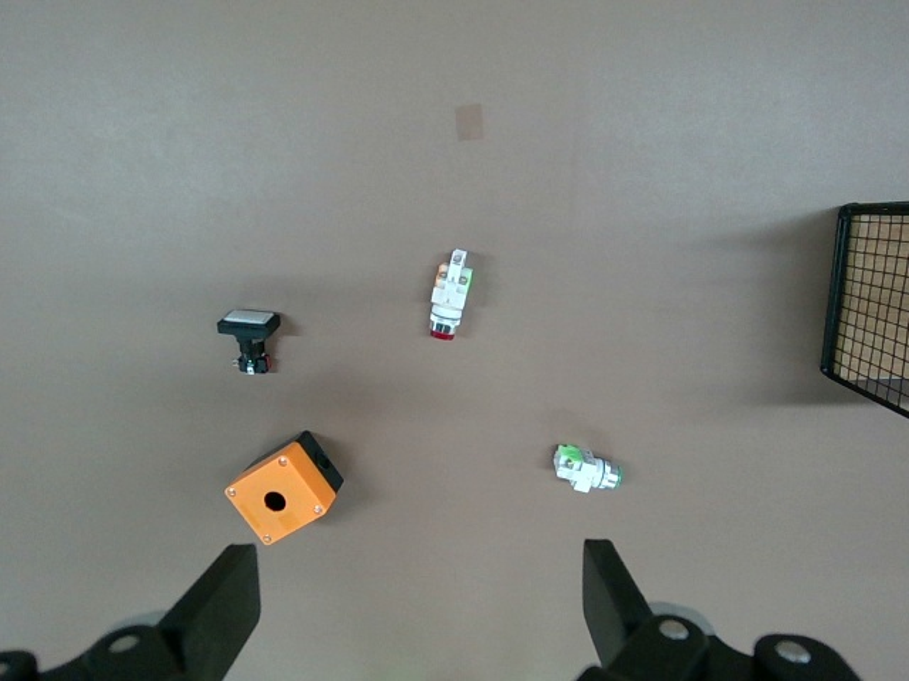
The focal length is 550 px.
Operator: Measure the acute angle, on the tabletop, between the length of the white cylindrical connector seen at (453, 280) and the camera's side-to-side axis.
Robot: around 77 degrees
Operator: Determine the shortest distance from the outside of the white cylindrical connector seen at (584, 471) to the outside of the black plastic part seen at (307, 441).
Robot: around 221 mm
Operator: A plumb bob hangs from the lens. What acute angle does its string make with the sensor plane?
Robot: around 75 degrees
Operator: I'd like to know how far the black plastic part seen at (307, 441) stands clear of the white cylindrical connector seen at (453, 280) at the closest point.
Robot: around 173 mm
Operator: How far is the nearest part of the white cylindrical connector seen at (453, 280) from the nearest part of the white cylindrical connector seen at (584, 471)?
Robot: around 153 mm
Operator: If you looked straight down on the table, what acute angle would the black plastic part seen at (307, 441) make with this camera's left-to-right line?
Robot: around 56 degrees
